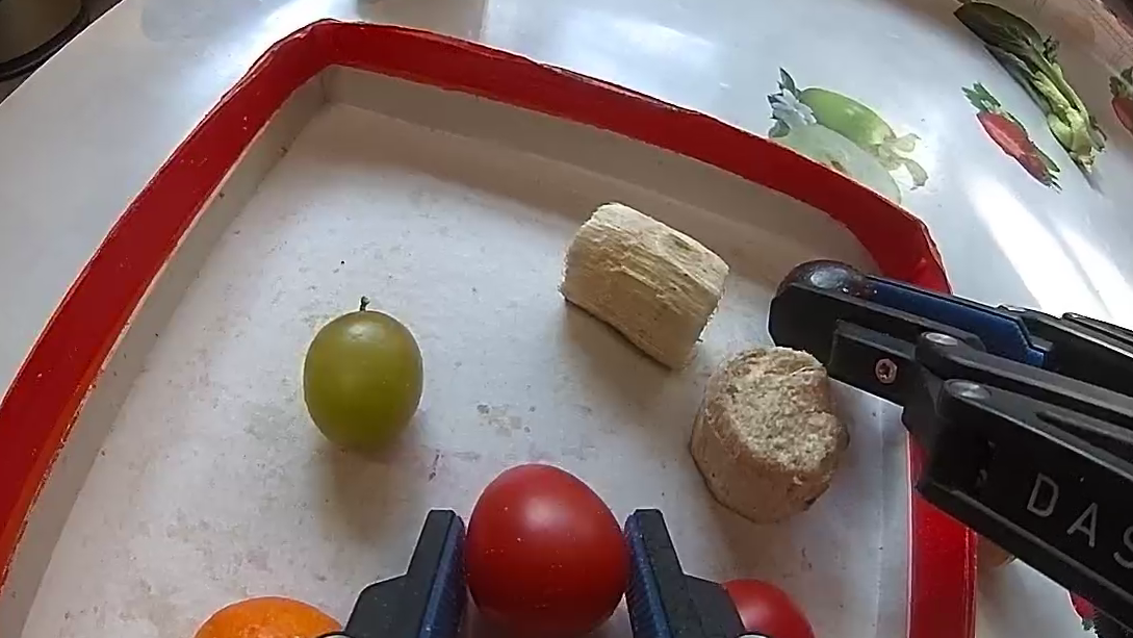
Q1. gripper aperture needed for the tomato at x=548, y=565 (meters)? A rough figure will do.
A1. About 0.03 meters

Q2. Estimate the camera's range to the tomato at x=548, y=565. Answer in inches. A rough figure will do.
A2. About 4 inches

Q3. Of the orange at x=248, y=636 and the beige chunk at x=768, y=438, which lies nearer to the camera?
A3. The orange

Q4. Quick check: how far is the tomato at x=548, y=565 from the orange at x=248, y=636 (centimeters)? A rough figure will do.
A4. About 5 centimeters

